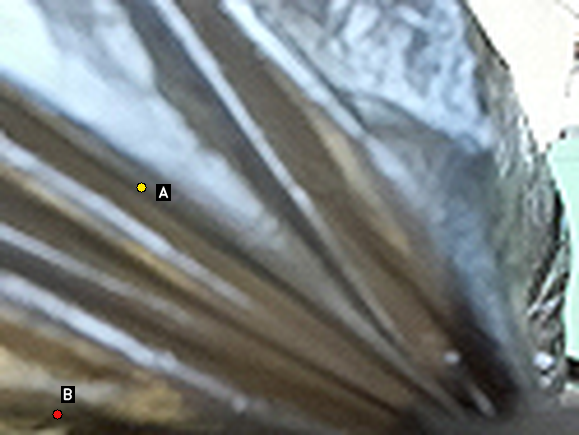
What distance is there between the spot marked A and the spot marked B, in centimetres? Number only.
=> 5
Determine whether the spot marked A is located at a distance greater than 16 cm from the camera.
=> No
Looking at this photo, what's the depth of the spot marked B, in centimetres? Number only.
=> 9
